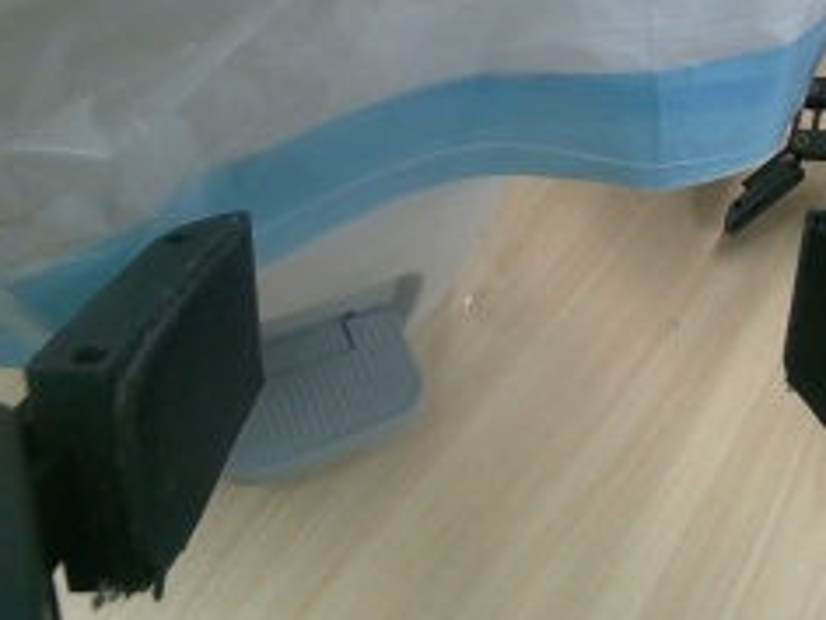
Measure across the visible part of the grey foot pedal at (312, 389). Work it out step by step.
Actual size ≈ 4.0 cm
Endpoints: (294, 335), (335, 458)
Apparent size = sqrt((335 - 294)^2 + (458 - 335)^2) = 130 px
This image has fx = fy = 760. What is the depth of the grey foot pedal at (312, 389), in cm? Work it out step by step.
Depth = focal length * actual size / apparent size = 760 * 4.0 / 130 = 23.4 cm
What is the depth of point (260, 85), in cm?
10.0
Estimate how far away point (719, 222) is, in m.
0.338
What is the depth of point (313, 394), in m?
0.231
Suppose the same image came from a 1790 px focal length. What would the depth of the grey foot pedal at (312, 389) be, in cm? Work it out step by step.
Depth = focal length * actual size / apparent size = 1790 * 4.0 / 130 = 55.1 cm
